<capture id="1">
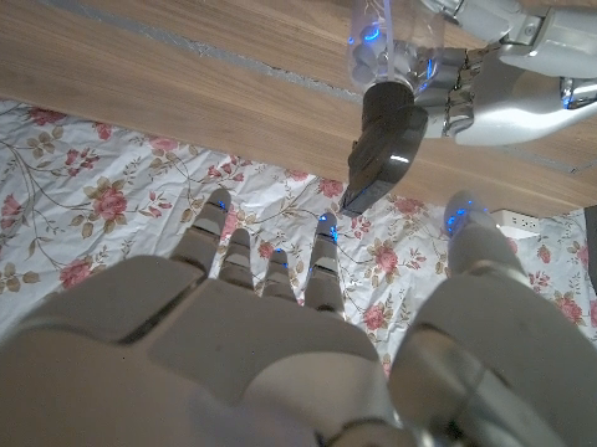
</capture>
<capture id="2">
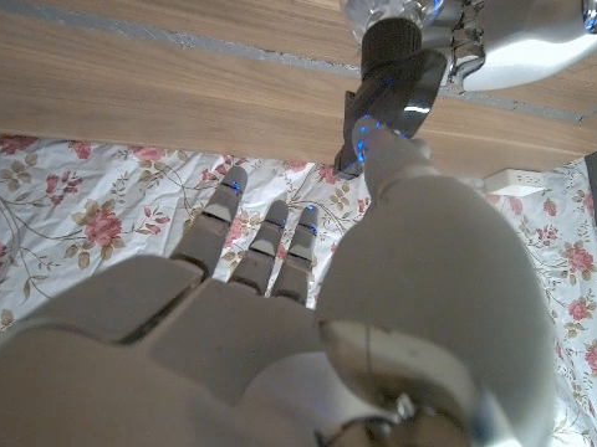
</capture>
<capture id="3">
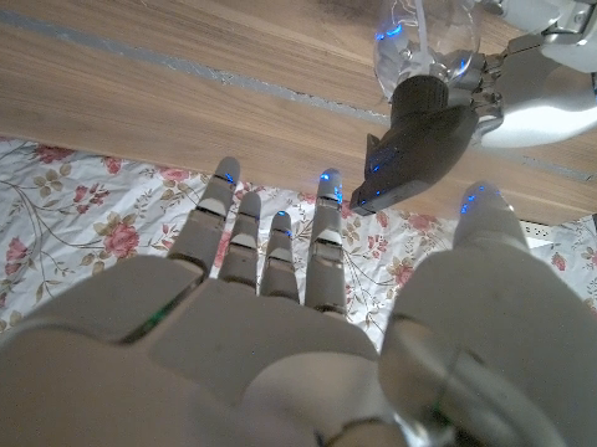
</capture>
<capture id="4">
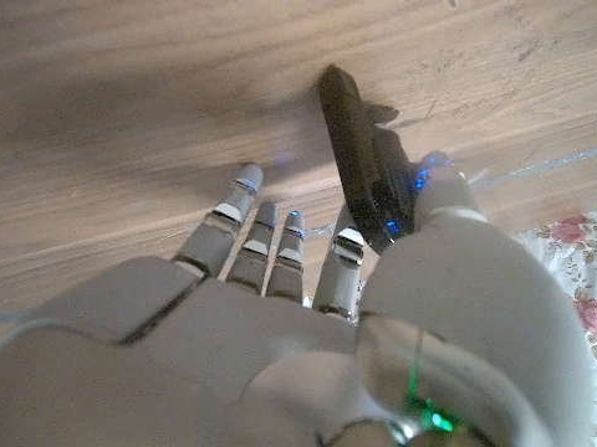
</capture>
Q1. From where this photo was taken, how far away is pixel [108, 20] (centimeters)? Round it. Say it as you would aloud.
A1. Eleven centimetres.

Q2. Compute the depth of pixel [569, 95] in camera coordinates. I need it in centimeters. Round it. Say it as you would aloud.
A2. Twenty centimetres.

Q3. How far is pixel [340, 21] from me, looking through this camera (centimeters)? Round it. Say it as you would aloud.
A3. Twelve centimetres.

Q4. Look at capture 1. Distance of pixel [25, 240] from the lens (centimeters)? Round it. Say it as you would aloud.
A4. Fifty-one centimetres.

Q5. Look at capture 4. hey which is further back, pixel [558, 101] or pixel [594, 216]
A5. Pixel [594, 216].

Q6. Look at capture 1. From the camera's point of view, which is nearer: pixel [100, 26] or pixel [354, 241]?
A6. Pixel [100, 26].

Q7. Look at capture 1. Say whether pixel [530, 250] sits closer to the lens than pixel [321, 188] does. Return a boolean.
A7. False

